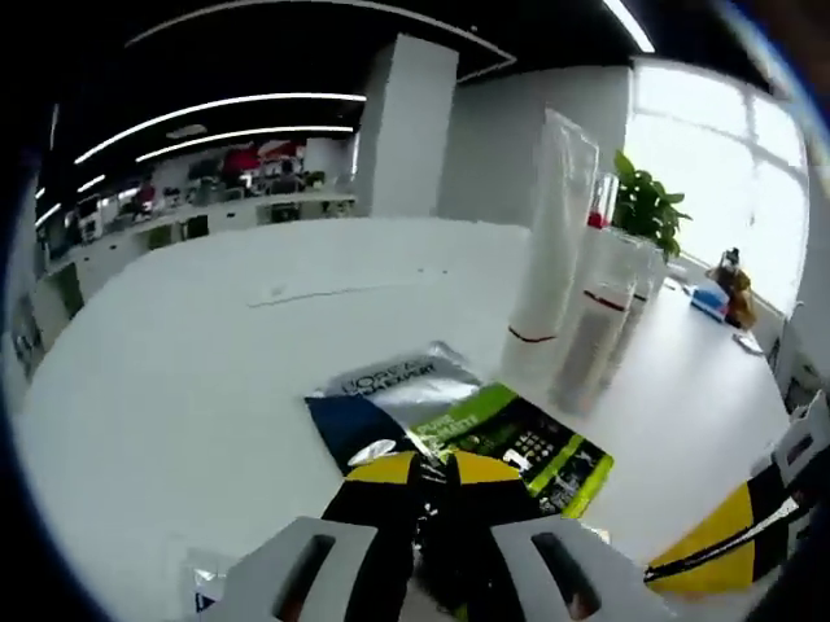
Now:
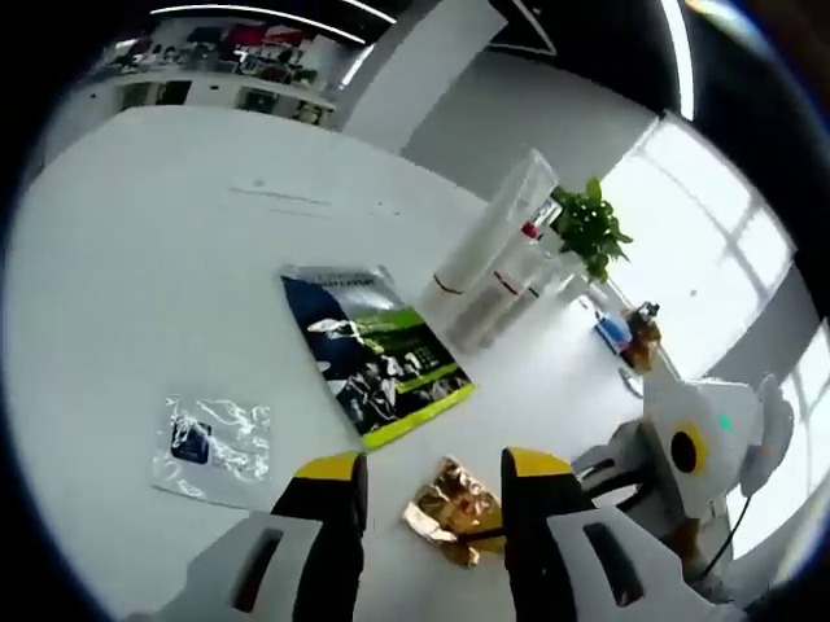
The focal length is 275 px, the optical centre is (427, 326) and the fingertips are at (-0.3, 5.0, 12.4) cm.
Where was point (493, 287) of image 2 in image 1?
[590, 311]
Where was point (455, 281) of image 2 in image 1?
[539, 325]
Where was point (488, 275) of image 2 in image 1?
[576, 299]
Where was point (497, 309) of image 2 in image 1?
[608, 338]
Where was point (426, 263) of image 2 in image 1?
[494, 317]
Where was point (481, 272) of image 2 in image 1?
[566, 299]
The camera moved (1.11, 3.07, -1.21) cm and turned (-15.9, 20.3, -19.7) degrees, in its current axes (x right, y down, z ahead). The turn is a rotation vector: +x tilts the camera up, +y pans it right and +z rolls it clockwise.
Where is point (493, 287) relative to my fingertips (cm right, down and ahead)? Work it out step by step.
Match in image 1: (590, 311)
Lens distortion: too large to triangulate
Depth by eye ≈ 23.4 cm
Right of the camera ≈ 5.8 cm
Down from the camera ≈ -3.4 cm
Offset = (right, down, depth) - fingertips = (5.8, -3.4, 23.4) - (-0.3, 5.0, 12.4) = (6.1, -8.4, 11.0) cm
Between the fingers? no
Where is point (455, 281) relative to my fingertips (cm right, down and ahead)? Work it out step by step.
Match in image 1: (539, 325)
Lens distortion: too large to triangulate
Depth by eye ≈ 26.5 cm
Right of the camera = (x - centre x) * depth / focal length = (455 - 427) * 26.5 / 275 = 2.7 cm
Down from the camera = (y - centre y) * depth / focal length = (281 - 326) * 26.5 / 275 = -4.3 cm
Offset = (right, down, depth) - fingertips = (2.7, -4.3, 26.5) - (-0.3, 5.0, 12.4) = (3.0, -9.3, 14.1) cm
Between the fingers? no
